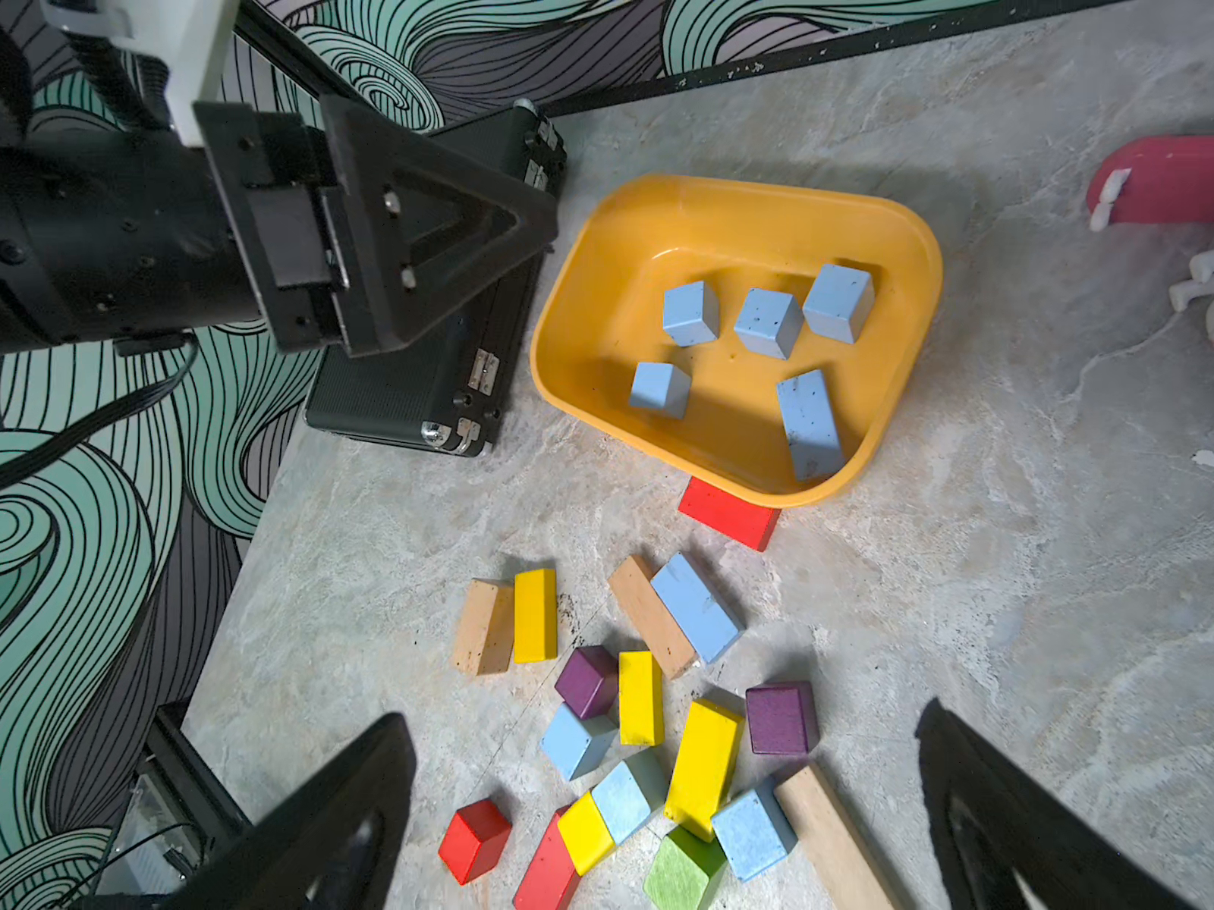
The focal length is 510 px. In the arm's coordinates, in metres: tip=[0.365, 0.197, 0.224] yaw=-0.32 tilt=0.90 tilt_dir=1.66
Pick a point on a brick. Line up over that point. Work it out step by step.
Brick: at (652, 620)
Going straight down, the gripper lands at: (837, 679)
Gap right in the picture ≈ -0.107 m
Gap up in the picture ≈ 0.029 m
Picture right, in the arm's axes = (cos(yaw), sin(yaw)) = (cos(-0.32), sin(-0.32)) = (0.949, -0.315)
Picture up, in the arm's axes = (-sin(yaw), cos(yaw)) = (0.315, 0.949)
Move = gap right × picture right + gap up × picture up = -0.107 × (0.949, -0.315) + 0.029 × (0.315, 0.949) = (-0.092, 0.061) m
Goal = tip + move = (0.365, 0.197) + (-0.092, 0.061) = (0.273, 0.258) m
Length of the move = √((-0.092)² + 0.061²) = 0.110 m
Lined up to begin with (within 0.02 m)? 0.110 ≥ 0.02, so no
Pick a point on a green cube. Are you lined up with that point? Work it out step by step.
Green cube: at (688, 864)
Going straight down, the gripper lands at: (837, 679)
Gap right in the picture ≈ -0.080 m
Gap up in the picture ≈ -0.084 m
Picture right, in the arm's axes = (cos(yaw), sin(yaw)) = (cos(-0.32), sin(-0.32)) = (0.949, -0.315)
Picture up, in the arm's axes = (-sin(yaw), cos(yaw)) = (0.315, 0.949)
Move = gap right × picture right + gap up × picture up = -0.080 × (0.949, -0.315) + (-0.084) × (0.315, 0.949) = (-0.102, -0.055) m
Goal = tip + move = (0.365, 0.197) + (-0.102, -0.055) = (0.263, 0.142) m
Length of the move = √((-0.102)² + (-0.055)²) = 0.116 m
Lined up (within 0.02 m)? 0.116 ≥ 0.02, so no
